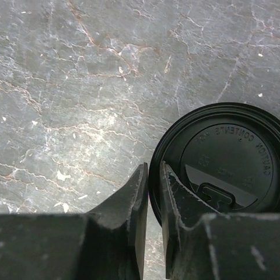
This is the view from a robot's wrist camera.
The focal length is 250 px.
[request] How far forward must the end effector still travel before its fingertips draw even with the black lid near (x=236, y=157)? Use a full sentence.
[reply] Projected onto the approach axis, the distance from the fingertips to the black lid near (x=236, y=157) comes to 0.2 inches.
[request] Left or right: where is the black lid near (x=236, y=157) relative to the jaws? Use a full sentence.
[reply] To line up with the black lid near (x=236, y=157), the gripper must shift right.
